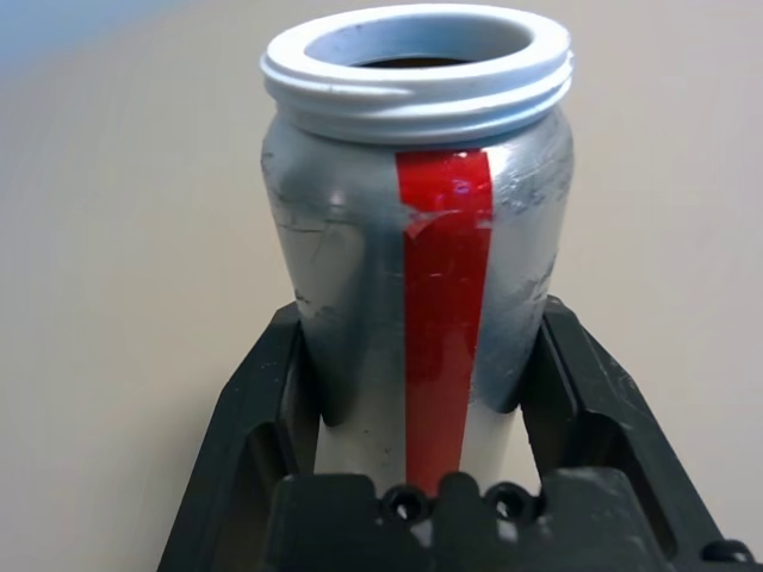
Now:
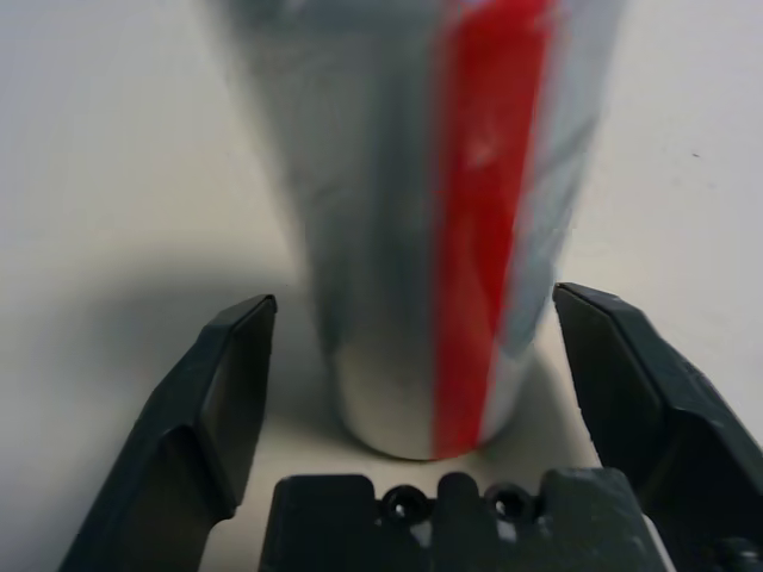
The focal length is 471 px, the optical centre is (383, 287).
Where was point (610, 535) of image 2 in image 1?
on the gripper
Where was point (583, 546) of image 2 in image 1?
on the gripper
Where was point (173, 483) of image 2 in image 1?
on the gripper
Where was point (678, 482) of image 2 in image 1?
on the gripper
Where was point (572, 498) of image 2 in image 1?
on the gripper
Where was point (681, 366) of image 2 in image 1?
on the gripper
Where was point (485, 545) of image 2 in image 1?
on the gripper
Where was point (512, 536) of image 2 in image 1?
on the gripper
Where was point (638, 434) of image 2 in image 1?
on the gripper
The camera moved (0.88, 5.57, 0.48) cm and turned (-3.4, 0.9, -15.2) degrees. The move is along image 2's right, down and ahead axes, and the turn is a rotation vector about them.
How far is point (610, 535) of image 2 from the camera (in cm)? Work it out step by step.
Match in image 1: it moves with the camera, so can't triangulate
Depth ~ 5.5 cm
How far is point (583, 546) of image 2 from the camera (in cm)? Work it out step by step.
Match in image 1: it moves with the camera, so can't triangulate
Depth ~ 5.4 cm
